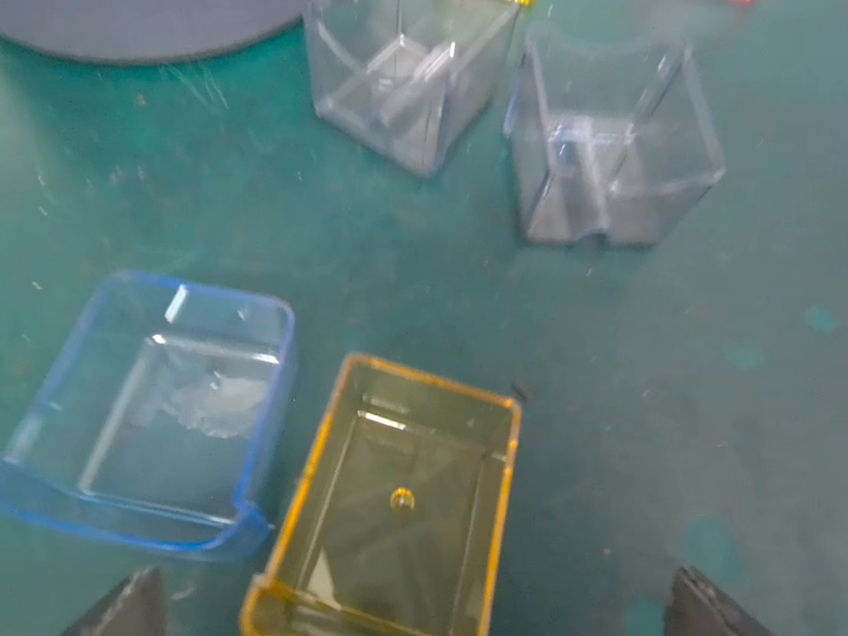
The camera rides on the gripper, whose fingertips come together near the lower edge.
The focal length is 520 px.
How far forward, along the gripper's axis, is the yellow tray at (372, 592) from the tips of the jaws? [cm] Roughly is fine. Leave out the unit.
=> 2
How far does the yellow tray at (372, 592) sit to either side of the jaws? [cm] Roughly is fine. Leave out the unit. Positive means right.
=> -1
